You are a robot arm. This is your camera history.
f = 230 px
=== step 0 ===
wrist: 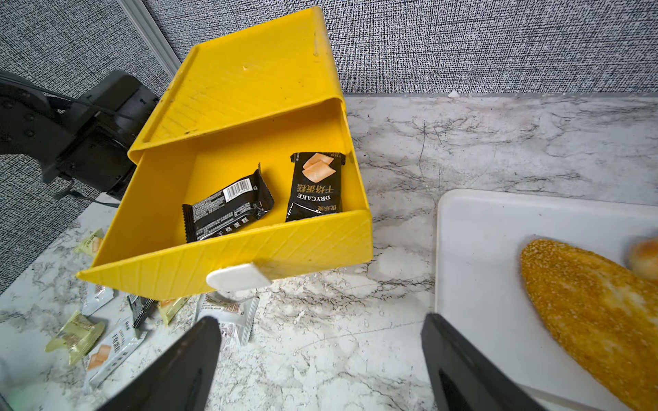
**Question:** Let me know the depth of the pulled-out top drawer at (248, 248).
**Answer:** 140 mm.

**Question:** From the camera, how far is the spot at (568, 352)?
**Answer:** 219 mm.

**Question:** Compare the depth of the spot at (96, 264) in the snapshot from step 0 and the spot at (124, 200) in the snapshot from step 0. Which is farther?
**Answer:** The spot at (124, 200) in the snapshot from step 0.

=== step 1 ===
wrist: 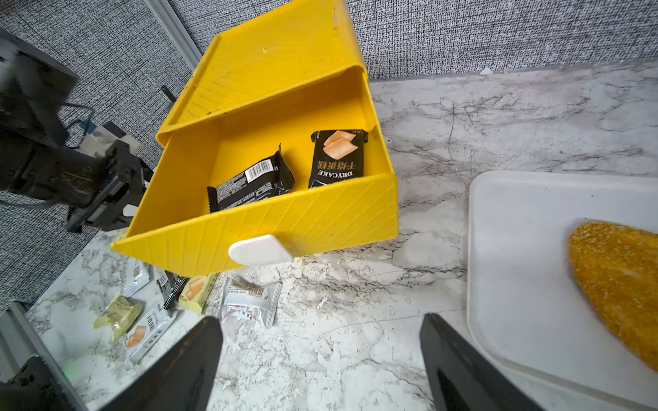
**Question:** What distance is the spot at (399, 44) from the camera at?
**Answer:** 522 mm.

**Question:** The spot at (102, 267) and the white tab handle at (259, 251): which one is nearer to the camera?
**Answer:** The white tab handle at (259, 251).

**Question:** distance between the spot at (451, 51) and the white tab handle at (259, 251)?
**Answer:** 568 mm.

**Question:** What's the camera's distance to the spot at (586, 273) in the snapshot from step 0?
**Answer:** 218 mm.

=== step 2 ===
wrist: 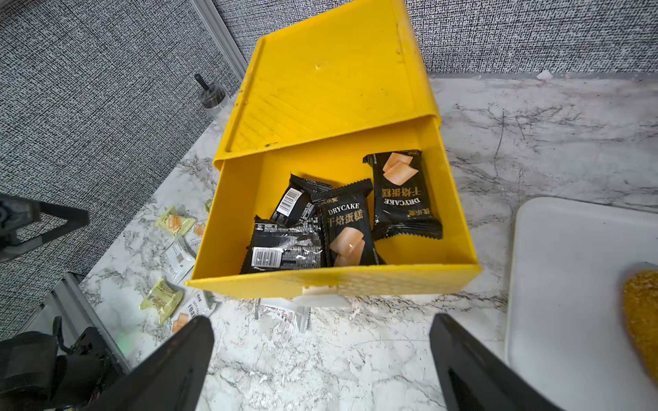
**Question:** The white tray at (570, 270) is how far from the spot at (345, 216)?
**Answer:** 284 mm.

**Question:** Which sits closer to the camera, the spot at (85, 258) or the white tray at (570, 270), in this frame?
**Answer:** The white tray at (570, 270).

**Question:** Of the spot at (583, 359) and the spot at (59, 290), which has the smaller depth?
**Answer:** The spot at (583, 359).

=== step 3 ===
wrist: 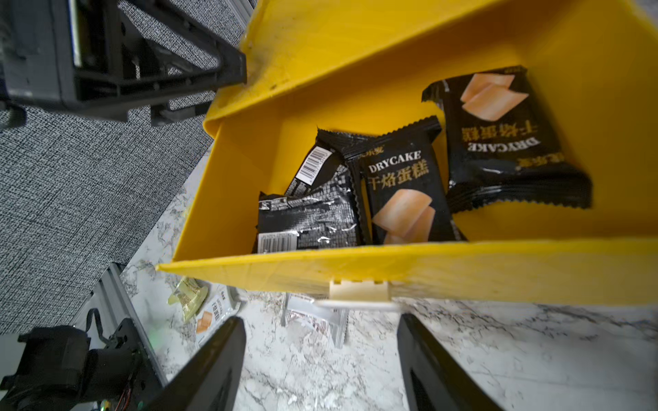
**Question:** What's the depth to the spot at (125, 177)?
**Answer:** 586 mm.

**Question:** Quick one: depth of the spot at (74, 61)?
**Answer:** 93 mm.

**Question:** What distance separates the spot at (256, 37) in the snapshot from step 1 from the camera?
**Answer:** 274 mm.

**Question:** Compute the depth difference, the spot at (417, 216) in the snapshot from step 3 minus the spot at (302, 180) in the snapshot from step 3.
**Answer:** -46 mm.

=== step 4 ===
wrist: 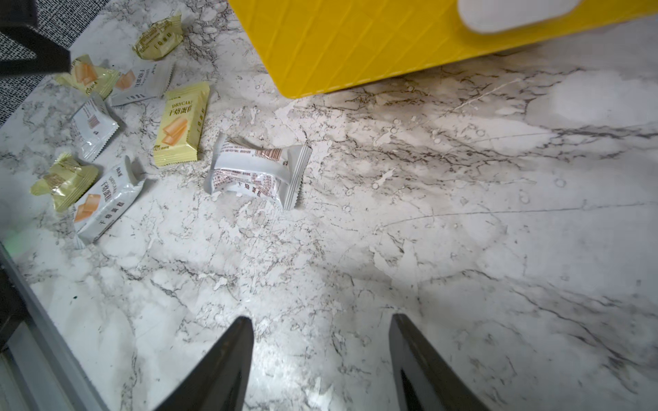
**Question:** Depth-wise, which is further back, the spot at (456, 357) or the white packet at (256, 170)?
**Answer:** The white packet at (256, 170).

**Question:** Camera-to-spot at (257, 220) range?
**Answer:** 197 mm.

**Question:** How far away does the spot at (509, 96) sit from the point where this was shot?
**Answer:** 173 mm.

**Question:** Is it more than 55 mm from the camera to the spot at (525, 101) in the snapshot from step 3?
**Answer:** Yep.

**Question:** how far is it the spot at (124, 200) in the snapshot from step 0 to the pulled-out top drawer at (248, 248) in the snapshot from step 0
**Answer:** 121 mm.

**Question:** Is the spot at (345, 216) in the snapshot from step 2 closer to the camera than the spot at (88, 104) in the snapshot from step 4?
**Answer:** Yep.

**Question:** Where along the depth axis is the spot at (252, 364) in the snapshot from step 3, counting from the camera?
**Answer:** 299 mm.

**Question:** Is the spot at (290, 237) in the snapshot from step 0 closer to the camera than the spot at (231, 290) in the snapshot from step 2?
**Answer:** Yep.

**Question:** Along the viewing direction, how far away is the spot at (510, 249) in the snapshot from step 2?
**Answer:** 296 mm.

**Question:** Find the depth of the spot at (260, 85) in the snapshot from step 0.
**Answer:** 218 mm.

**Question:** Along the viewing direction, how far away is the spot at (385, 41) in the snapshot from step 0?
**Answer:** 510 mm.

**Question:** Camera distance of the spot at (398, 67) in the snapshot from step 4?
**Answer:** 102 mm.

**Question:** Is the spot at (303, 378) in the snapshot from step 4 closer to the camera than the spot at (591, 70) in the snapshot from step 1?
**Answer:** Yep.

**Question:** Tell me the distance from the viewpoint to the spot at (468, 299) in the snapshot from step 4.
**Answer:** 138 mm.

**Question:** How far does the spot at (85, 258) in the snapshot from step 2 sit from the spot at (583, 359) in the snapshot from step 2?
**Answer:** 951 mm.

